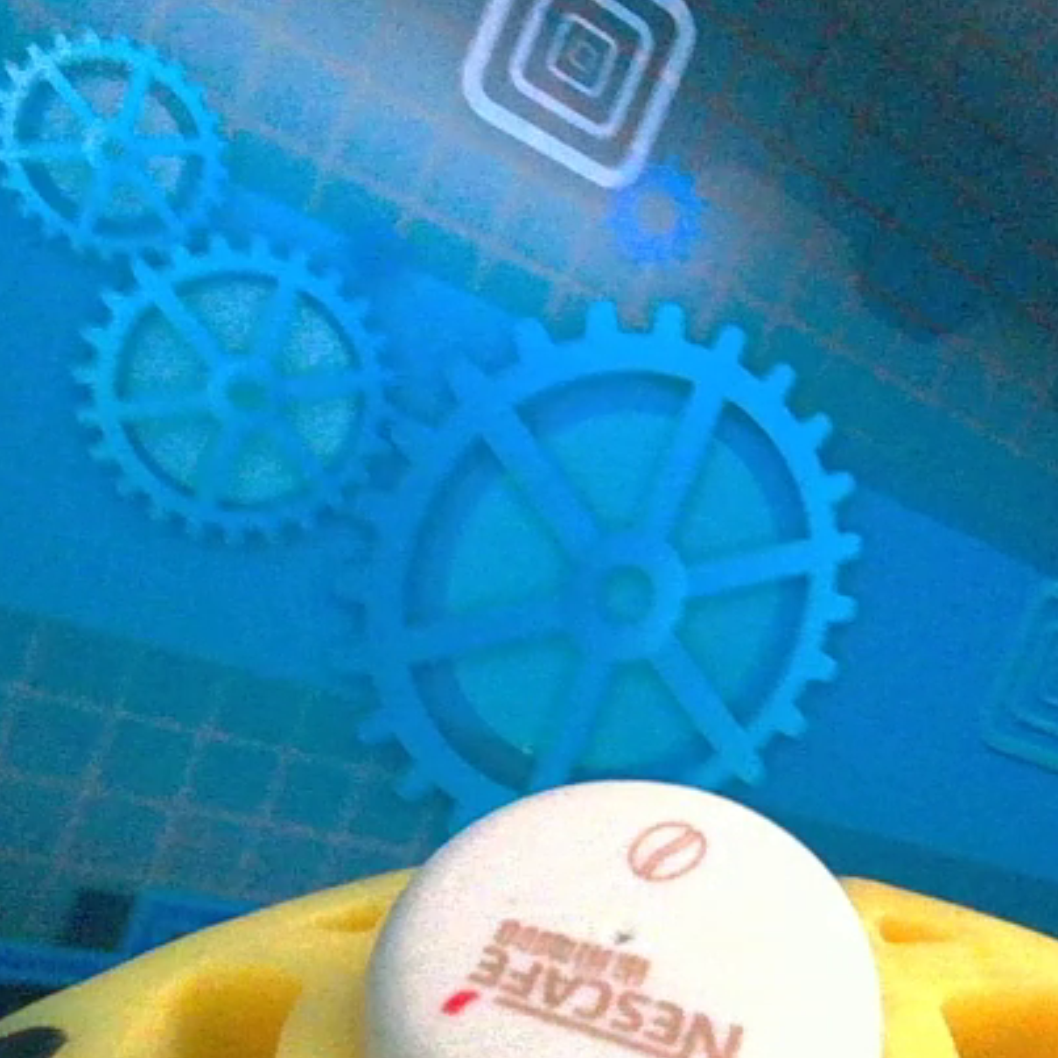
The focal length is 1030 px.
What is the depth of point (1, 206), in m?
0.370
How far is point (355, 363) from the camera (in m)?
0.436
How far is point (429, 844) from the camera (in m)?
0.502
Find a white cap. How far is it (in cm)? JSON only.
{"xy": [626, 980], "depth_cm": 6.5}
